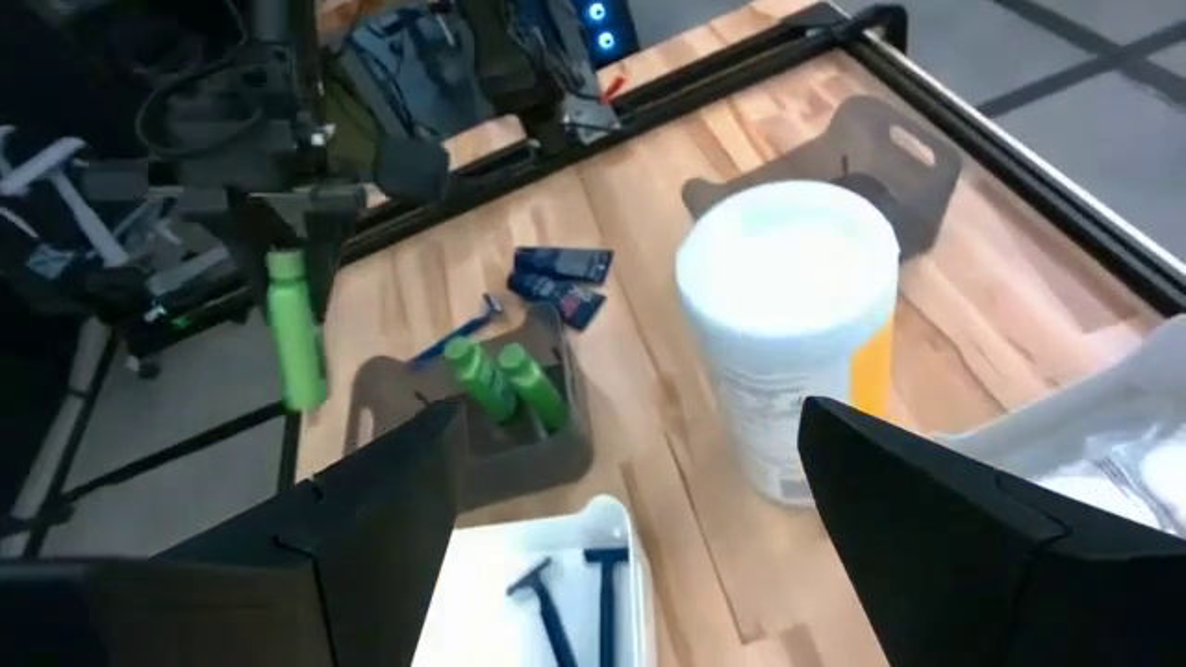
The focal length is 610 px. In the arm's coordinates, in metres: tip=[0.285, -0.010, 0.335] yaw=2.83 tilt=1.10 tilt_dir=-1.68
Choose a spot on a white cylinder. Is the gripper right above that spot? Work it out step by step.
White cylinder: at (792, 334)
Spot straight below the gripper: below the image
Error right in the image ≈ 0.034 m
Error up in the image ≈ 0.117 m
Image right, in the arm's axes = (cos(yaw), sin(yaw)) = (cos(2.83), sin(2.83)) = (-0.952, 0.307)
Image up, in the arm's axes = (-sin(yaw), cos(yaw)) = (-0.307, -0.952)
Move = error right × image right + error up × image up = 0.034 × (-0.952, 0.307) + 0.117 × (-0.307, -0.952) = (-0.068, -0.101) m
Goal = tip + move = (0.285, -0.010) + (-0.068, -0.101) = (0.217, -0.111) m
Distance to move = √((-0.068)² + (-0.101)²) = 0.122 m
Lined up (within 0.02 m)? 0.122 ≥ 0.02, so no
